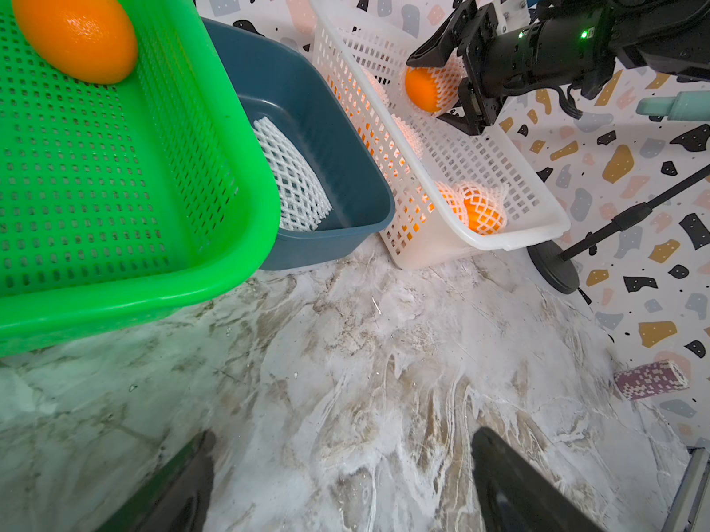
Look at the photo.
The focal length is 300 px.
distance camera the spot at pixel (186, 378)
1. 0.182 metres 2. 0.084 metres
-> 1. 0.182 metres
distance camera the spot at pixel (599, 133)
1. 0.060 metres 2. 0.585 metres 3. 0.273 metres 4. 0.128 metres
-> 2. 0.585 metres
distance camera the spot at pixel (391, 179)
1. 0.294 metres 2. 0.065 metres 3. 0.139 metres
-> 1. 0.294 metres
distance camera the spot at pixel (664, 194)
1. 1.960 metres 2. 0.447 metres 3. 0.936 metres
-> 2. 0.447 metres
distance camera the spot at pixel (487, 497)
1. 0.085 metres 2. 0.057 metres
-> 1. 0.085 metres
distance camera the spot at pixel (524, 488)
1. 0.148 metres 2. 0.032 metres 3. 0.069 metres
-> 3. 0.069 metres
